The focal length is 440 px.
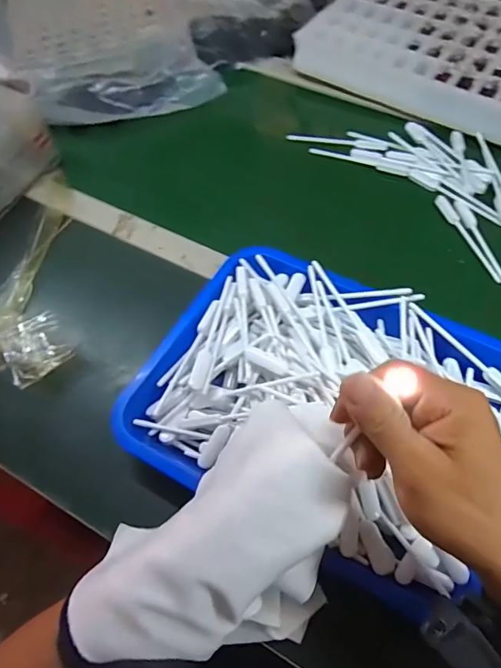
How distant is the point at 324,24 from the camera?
72.6 centimetres

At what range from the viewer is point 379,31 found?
712 millimetres

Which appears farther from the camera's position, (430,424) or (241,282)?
(241,282)

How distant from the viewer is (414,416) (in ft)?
0.77

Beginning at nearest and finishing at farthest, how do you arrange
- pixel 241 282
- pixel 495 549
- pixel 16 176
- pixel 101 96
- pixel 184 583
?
1. pixel 495 549
2. pixel 184 583
3. pixel 241 282
4. pixel 16 176
5. pixel 101 96

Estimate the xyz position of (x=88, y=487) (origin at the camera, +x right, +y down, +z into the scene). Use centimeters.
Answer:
(-17.2, 16.9, 47.3)

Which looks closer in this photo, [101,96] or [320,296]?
[320,296]

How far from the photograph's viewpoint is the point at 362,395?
23.5cm

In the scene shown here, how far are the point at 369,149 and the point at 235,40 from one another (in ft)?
1.03

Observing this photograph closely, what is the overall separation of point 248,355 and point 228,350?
4.5 cm

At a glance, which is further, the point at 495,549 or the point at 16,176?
the point at 16,176

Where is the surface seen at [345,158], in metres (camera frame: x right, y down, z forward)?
(0.138, -0.240, 0.649)

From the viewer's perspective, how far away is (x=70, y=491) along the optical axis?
1.548ft

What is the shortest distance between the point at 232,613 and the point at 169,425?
211 millimetres

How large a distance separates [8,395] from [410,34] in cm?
73.9

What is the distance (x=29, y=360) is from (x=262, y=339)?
245mm

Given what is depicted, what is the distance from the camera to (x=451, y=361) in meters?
0.44

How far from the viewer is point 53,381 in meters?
0.50

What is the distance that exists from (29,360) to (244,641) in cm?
34.7

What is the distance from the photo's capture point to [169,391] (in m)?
0.44

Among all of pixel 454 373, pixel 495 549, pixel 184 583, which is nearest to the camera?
pixel 495 549

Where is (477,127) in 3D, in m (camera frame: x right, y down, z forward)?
(0.317, -0.280, 0.626)

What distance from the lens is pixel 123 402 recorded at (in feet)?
1.41
